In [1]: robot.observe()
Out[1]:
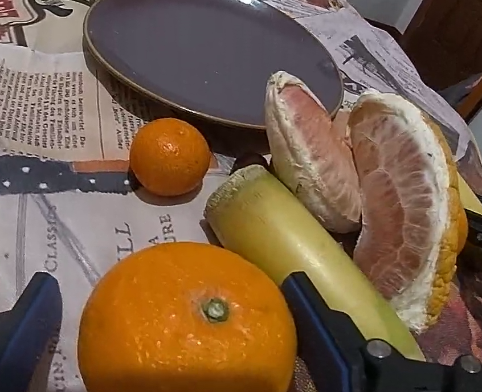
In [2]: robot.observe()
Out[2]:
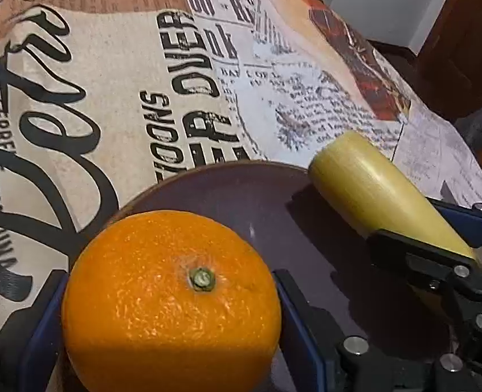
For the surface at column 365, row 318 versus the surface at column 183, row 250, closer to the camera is the surface at column 183, row 250.
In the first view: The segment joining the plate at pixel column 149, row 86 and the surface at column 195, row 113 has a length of 1.3 in.
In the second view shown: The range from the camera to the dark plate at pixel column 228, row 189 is 7.1 in.
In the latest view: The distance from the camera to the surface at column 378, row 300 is 7.0 in.
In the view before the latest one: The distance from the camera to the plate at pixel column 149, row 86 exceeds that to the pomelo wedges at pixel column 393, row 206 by 1.4 in.
